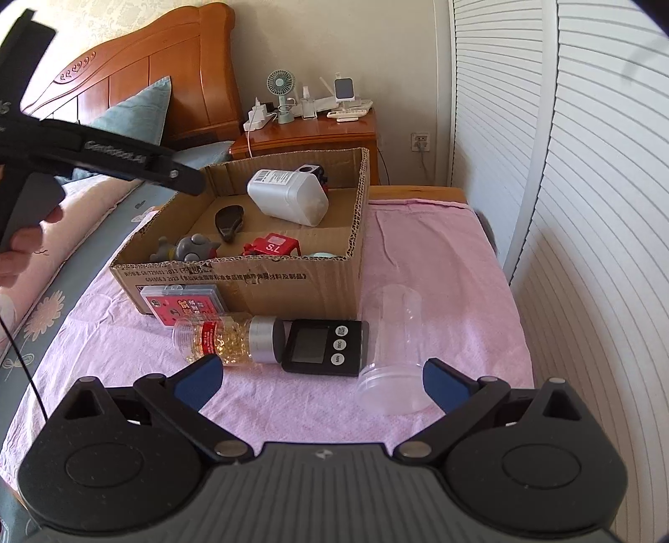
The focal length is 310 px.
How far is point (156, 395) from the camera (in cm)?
7.4
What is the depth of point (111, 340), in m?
0.304
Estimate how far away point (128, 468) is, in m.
0.042
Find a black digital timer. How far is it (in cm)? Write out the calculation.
Location: (321, 347)
Edge pixels: (287, 344), (366, 349)
Size in pixels = sqrt((366 - 287)**2 + (349 - 344)**2) = 79 px
Real size ~ 6.7 cm
Depth = focal length * real size / size in pixels = 310 * 6.7 / 79 = 26.3 cm
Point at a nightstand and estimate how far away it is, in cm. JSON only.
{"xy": [303, 134], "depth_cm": 89.2}
